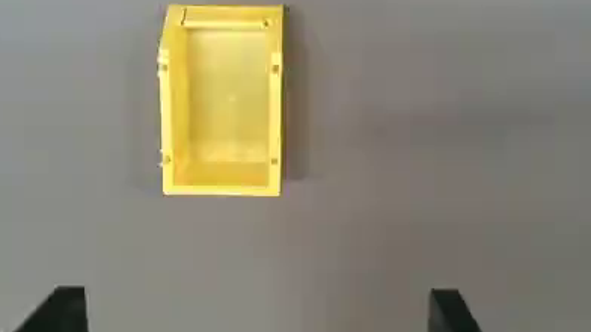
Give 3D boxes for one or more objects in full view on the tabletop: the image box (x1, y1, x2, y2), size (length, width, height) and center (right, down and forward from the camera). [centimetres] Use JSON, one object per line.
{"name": "yellow plastic bin", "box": [158, 5, 283, 196], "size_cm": [17.8, 11.3, 7.8], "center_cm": [-7.0, -6.8, 58.3]}

